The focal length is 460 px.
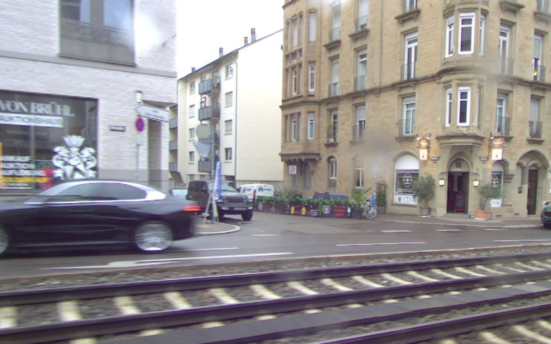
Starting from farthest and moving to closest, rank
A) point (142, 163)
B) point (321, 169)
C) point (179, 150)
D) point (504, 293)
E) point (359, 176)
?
point (179, 150) > point (321, 169) > point (359, 176) > point (142, 163) > point (504, 293)

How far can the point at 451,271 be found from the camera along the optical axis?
8668 mm

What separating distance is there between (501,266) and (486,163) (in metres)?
16.4

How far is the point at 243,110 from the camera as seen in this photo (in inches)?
1842

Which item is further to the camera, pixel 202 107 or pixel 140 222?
pixel 202 107

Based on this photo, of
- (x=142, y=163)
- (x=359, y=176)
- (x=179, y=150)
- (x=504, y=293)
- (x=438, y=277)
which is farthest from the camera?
(x=179, y=150)

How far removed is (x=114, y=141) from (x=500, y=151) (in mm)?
19965

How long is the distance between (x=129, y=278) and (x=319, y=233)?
8543mm

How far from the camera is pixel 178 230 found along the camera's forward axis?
9.96 m

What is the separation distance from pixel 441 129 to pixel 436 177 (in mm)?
2457

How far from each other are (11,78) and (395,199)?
801 inches

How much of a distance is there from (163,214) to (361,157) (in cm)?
2219

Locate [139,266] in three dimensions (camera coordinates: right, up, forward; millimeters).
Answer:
(-2033, -1356, 6942)

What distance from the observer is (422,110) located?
83.9 ft

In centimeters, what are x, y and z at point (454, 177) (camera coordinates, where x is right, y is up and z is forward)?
(1024, -34, 2629)

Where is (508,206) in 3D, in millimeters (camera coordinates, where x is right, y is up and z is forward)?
(12930, -1855, 25446)

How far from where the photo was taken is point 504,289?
261 inches

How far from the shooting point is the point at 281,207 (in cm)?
2798

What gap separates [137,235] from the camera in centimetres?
943

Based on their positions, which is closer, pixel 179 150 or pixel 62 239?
pixel 62 239

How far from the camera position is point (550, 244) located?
487 inches

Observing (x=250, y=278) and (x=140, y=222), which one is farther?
(x=140, y=222)

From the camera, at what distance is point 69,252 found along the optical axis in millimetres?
8975
